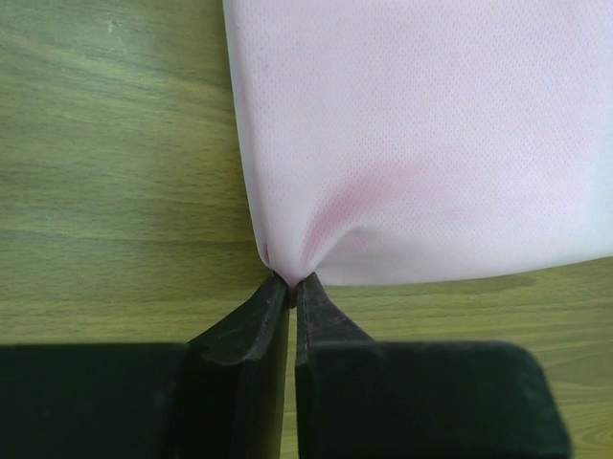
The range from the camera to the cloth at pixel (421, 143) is 0.130 m.
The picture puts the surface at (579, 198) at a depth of 0.149 m.
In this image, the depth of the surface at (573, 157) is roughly 0.142 m.
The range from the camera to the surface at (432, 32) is 0.118 m.
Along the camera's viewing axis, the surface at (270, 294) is 0.112 m out.
